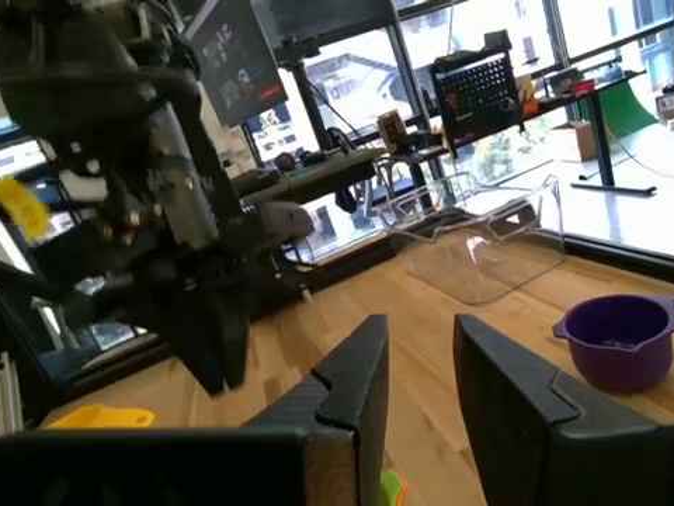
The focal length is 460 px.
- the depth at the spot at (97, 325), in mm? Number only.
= 320
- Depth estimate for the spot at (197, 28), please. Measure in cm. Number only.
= 133.5
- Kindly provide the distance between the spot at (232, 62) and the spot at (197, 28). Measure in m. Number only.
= 0.173
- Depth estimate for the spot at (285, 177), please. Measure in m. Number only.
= 1.229
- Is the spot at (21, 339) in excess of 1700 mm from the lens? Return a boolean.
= false
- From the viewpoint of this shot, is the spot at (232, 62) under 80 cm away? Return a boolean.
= false
